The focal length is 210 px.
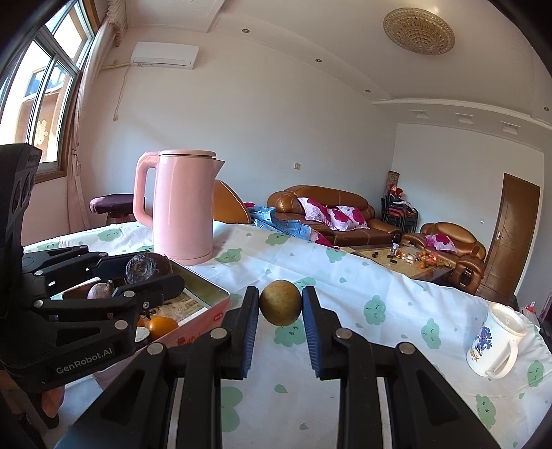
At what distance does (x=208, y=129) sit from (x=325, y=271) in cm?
242.6

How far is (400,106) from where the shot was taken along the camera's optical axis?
2.99 meters

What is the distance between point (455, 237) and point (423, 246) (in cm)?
75.1

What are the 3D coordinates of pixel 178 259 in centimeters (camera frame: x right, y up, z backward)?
(-20.1, -4.4, -39.3)

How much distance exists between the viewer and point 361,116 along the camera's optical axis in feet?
10.71

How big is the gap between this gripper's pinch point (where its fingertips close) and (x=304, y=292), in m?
0.02

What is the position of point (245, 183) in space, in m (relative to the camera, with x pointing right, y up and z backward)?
(-0.433, 0.697, -2.660)

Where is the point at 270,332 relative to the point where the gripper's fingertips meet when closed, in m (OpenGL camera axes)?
(-0.012, -0.091, -0.137)

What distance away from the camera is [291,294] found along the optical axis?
115mm

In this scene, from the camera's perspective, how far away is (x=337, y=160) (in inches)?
129.40

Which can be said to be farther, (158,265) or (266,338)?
(266,338)

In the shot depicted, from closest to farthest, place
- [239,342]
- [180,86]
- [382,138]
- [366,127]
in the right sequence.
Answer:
1. [239,342]
2. [180,86]
3. [366,127]
4. [382,138]

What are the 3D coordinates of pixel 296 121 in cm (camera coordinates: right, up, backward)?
(25.8, 167.4, -271.6)

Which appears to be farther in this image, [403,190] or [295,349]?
[403,190]

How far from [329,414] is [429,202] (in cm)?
446.4

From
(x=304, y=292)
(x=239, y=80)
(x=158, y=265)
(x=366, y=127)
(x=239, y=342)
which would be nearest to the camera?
(x=239, y=342)

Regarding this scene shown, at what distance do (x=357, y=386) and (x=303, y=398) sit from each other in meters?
0.17

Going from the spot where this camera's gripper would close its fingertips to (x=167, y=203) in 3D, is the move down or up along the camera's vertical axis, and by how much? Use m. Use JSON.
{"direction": "up", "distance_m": 0.104}

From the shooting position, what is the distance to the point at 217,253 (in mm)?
478

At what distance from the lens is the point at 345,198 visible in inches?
128.26

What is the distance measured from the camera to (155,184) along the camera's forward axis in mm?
380

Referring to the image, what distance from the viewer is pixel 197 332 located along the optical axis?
206 millimetres

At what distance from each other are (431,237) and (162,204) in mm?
3601

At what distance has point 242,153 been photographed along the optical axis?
250.7 cm

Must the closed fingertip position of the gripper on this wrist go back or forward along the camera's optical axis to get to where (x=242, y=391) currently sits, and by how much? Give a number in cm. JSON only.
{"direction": "forward", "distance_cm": 4.0}

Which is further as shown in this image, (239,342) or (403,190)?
(403,190)

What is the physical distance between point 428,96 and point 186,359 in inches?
165.71
